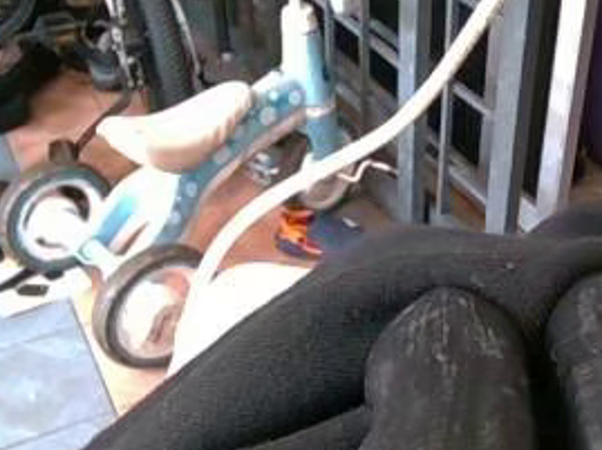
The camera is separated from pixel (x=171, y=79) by 136.9 cm.
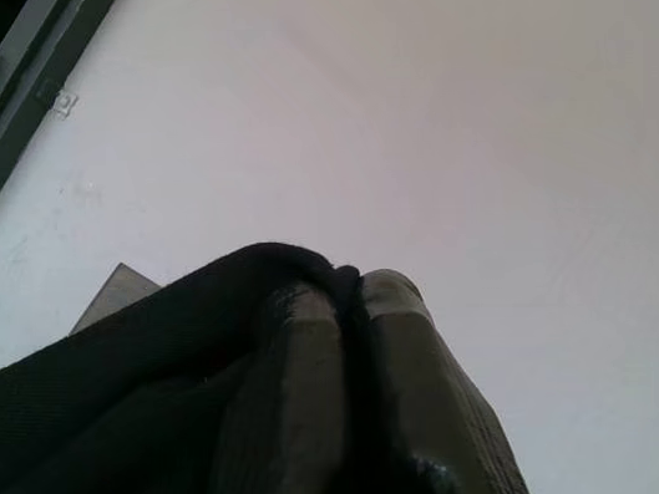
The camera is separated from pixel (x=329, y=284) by 9.8 cm.
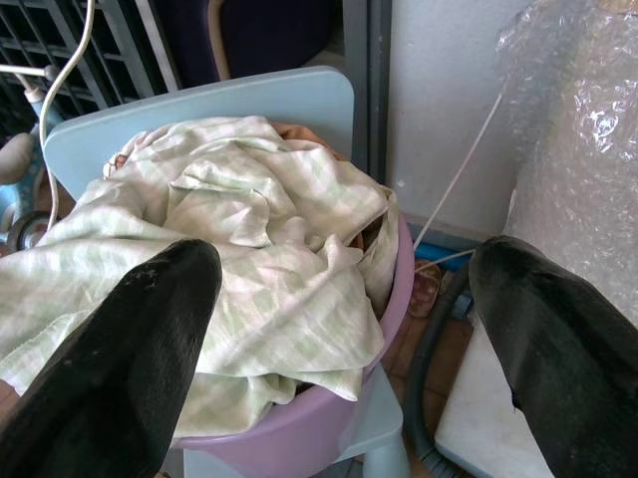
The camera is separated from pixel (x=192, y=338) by 8.7 cm.
